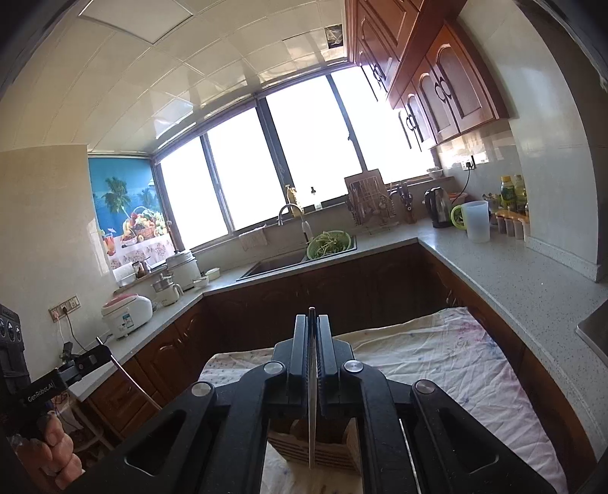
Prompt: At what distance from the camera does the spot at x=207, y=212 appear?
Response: 2.15 metres

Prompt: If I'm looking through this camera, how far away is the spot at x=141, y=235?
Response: 1.78 metres

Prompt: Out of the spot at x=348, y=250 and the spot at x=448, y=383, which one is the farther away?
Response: The spot at x=348, y=250

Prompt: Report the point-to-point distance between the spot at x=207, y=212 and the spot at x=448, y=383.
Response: 2.32 metres

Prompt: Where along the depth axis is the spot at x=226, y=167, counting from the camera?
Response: 2.02 metres

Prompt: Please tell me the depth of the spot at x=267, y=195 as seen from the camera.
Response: 2.02 metres

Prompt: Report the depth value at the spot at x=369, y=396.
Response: 0.06 metres

